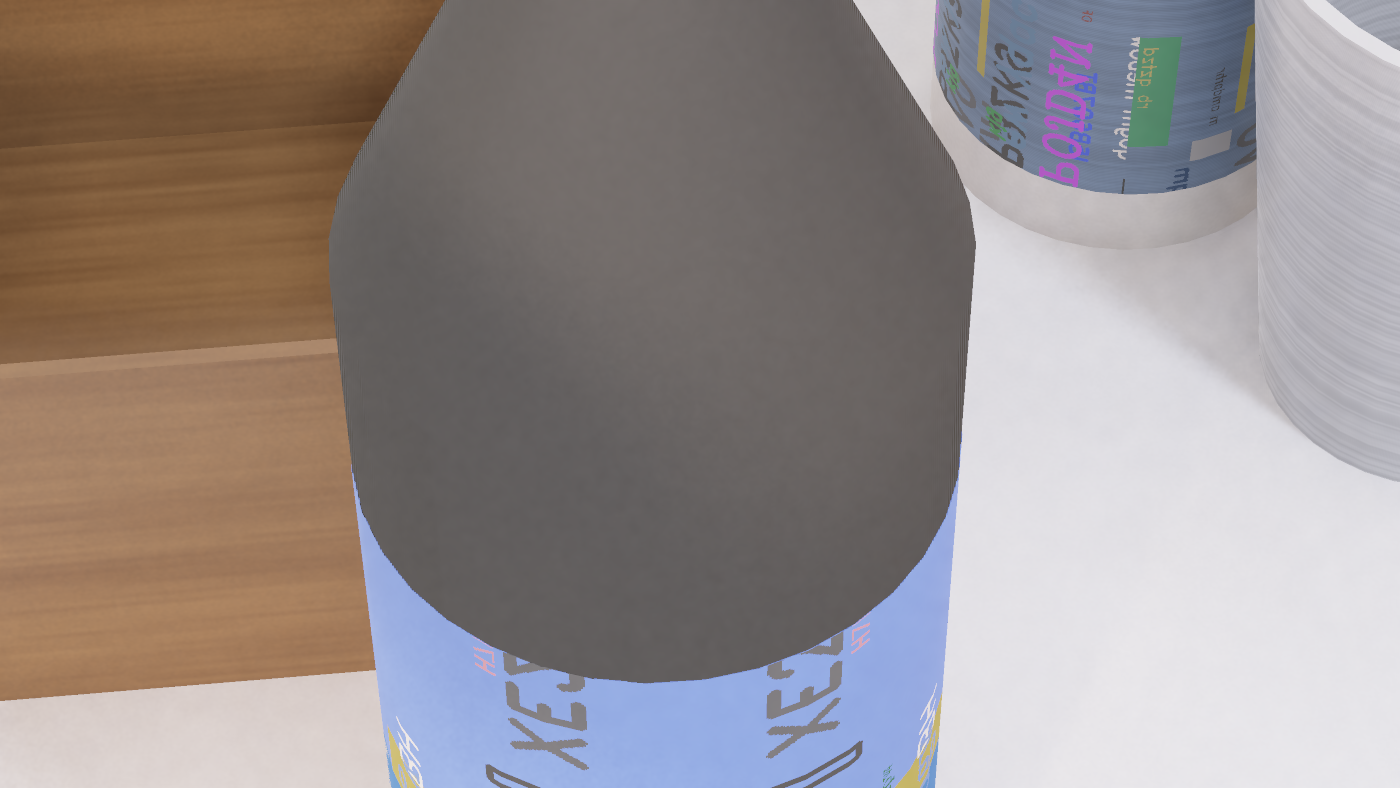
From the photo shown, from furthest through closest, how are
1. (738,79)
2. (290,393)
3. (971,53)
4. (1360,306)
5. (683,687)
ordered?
(971,53) > (1360,306) > (290,393) > (683,687) > (738,79)

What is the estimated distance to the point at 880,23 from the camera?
2.414ft

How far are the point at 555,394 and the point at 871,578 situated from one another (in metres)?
0.05

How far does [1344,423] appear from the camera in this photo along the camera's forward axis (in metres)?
0.66

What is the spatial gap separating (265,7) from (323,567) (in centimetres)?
12.2

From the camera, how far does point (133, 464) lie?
0.59m

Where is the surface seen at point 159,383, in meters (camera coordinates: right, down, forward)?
(-0.081, -0.002, 0.580)

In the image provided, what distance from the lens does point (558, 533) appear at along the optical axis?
439 mm

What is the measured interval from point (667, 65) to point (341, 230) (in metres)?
0.06

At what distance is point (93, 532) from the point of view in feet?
1.99

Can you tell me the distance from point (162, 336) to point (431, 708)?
21.4 centimetres

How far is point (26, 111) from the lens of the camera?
0.71m

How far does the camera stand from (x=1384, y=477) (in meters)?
0.67

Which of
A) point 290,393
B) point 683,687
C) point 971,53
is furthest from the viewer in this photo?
point 971,53

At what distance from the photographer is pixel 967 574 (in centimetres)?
65.4

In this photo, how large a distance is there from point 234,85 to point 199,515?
0.12 m

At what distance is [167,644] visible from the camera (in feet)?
2.07

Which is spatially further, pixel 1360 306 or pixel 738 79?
pixel 1360 306

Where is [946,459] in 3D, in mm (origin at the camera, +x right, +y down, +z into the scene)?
(29, 8, 463)

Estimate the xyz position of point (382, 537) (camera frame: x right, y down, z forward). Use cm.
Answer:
(-3.8, 1.7, 46.8)

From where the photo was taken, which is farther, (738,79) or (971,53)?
(971,53)

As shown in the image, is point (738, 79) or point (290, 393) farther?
point (290, 393)

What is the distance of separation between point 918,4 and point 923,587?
28.1cm
